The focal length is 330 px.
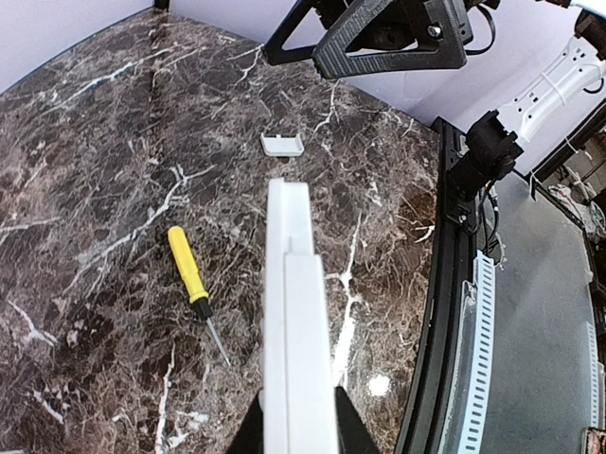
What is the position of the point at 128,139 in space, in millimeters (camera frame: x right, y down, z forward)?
(-214, -114, 369)

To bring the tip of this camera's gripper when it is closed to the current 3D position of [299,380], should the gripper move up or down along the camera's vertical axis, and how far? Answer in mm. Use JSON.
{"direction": "up", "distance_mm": 22}

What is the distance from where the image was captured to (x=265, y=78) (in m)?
0.524

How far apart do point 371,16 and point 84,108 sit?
0.422 meters

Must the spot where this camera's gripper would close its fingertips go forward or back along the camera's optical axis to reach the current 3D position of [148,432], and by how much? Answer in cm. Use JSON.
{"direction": "forward", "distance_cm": 12.6}

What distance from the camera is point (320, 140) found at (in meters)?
0.474

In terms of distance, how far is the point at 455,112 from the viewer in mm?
645

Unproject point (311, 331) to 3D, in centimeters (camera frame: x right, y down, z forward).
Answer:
(0.4, 2.3, 7.2)

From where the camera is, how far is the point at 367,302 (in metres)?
0.353

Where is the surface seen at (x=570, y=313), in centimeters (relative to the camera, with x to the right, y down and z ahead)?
(54.5, 16.9, 46.7)

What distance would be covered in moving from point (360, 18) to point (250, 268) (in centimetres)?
26.0

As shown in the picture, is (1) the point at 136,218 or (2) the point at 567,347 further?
(2) the point at 567,347

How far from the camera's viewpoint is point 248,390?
0.267m

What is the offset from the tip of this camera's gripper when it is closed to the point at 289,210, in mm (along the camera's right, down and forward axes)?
(-4, -59, 5)

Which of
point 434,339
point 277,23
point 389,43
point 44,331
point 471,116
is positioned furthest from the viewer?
point 471,116

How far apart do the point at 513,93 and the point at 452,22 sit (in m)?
0.618

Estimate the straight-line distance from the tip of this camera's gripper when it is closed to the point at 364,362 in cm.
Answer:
24.7

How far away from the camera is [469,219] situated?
0.478 metres

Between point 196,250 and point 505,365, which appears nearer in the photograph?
point 196,250

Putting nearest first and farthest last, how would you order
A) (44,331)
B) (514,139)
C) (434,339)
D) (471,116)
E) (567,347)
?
(44,331)
(434,339)
(514,139)
(567,347)
(471,116)

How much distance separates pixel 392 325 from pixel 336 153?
258 millimetres

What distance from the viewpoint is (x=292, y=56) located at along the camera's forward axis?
0.217 m

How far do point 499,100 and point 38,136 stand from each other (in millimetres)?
848

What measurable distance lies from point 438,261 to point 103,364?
1.376 ft

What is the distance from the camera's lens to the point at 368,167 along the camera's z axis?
47.6 cm

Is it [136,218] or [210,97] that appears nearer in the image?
[136,218]

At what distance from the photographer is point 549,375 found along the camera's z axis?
0.373 m
